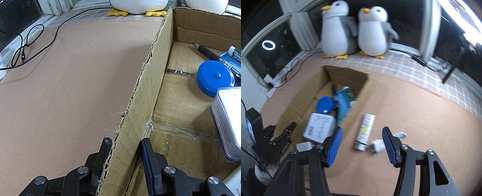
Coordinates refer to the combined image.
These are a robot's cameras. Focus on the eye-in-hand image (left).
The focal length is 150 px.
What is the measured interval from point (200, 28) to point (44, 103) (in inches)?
10.42

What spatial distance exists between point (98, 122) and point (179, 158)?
0.093 metres

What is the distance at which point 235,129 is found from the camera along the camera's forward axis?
3.61 inches

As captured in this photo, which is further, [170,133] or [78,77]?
[78,77]

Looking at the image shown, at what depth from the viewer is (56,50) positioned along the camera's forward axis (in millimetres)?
285

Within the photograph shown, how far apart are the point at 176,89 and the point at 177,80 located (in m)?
0.015

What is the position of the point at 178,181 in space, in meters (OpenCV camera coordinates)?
(0.031, 0.045, 0.065)

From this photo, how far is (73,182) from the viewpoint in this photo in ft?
0.215

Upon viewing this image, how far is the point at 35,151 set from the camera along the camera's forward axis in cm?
15.1

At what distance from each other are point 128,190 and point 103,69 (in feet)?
0.538

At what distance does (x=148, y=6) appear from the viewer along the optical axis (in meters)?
0.298

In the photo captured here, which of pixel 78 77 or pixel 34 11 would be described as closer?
pixel 78 77

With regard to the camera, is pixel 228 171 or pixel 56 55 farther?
pixel 56 55

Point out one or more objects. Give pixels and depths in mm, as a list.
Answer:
- cardboard box (149, 84): 120 mm
- pen (208, 53): 176 mm
- blue round tape measure (214, 78): 143 mm

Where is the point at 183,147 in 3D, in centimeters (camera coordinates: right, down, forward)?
(5.8, 4.5, 12.0)

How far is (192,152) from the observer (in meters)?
0.115

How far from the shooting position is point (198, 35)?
198 millimetres

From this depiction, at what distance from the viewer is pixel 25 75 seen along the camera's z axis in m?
0.257
